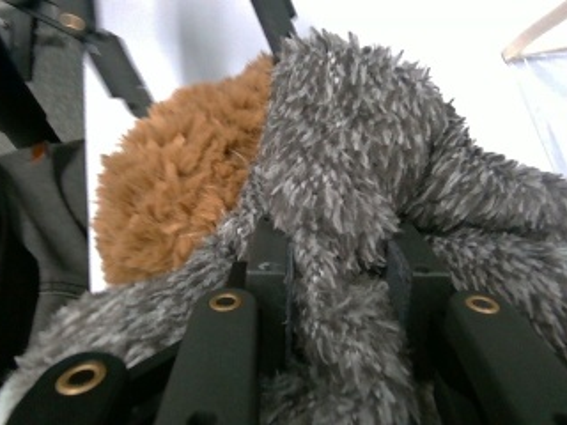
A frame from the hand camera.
Prompt: Identify the one closer to the camera: pixel [376, 236] or pixel [27, 239].
(A) pixel [376, 236] (B) pixel [27, 239]
Response: A

Prompt: Identify the one closer to the camera: pixel [489, 309] or pixel [284, 186].
(A) pixel [284, 186] (B) pixel [489, 309]
Response: B

Prompt: How far into the scene is pixel [293, 388], counting from the camera?
(A) 30 centimeters (B) 15 centimeters (C) 8 centimeters
Response: C

Prompt: Find the distance between pixel [351, 119] and the camera.
(A) 20 centimeters (B) 10 centimeters (C) 42 centimeters (D) 89 centimeters
Response: B

Prompt: I'd like the distance from the camera to pixel [296, 386].
(A) 4 centimeters (B) 8 centimeters (C) 35 centimeters (D) 16 centimeters
Response: B

